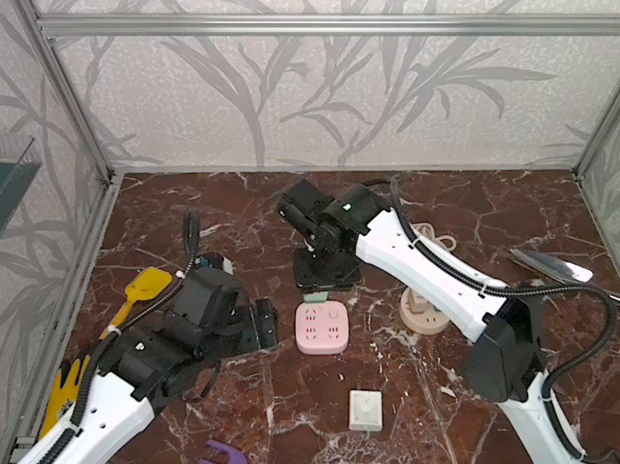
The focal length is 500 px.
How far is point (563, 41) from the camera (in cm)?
103.0
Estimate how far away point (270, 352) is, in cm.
93.8
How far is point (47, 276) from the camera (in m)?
1.043
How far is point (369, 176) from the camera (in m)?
1.236
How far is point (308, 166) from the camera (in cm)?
126.9
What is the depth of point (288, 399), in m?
0.882
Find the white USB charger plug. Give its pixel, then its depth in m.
(365, 408), 0.844 m
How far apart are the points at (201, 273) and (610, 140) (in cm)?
102.7
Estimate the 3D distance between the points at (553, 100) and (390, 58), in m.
0.398
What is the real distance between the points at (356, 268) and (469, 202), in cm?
50.6
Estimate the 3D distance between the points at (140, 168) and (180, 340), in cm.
81.5
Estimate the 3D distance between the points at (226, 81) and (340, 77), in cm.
24.9
